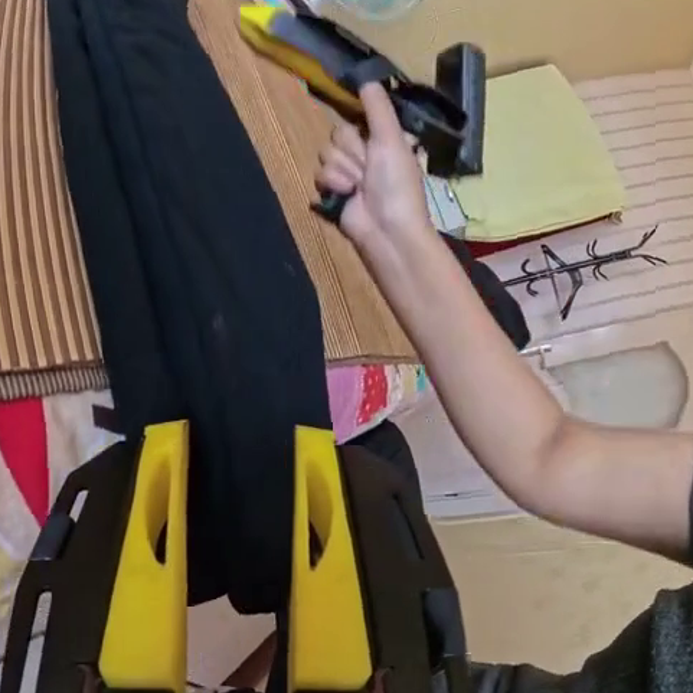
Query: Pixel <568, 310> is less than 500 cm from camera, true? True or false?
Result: true
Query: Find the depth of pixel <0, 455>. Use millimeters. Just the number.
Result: 136
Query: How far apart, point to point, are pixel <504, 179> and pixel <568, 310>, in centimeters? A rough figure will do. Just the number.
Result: 84
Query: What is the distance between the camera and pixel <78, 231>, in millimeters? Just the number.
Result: 209
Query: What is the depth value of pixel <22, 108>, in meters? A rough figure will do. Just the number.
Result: 0.19
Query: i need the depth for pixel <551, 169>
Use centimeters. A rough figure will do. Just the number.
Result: 218
